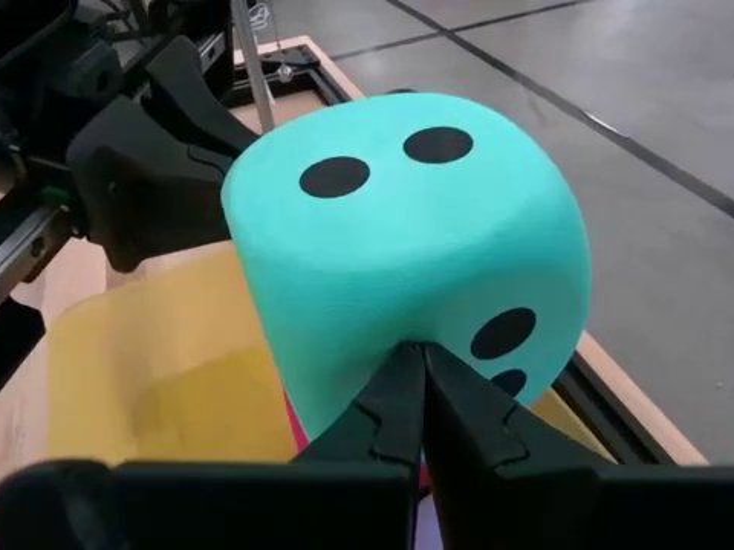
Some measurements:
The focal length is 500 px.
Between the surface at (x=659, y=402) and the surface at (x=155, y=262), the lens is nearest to the surface at (x=155, y=262).
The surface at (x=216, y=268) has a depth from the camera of 14.2 in.
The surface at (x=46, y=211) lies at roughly 6.1 in from the camera.
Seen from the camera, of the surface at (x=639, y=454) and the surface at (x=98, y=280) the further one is the surface at (x=98, y=280).
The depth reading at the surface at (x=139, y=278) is 14.2 in.
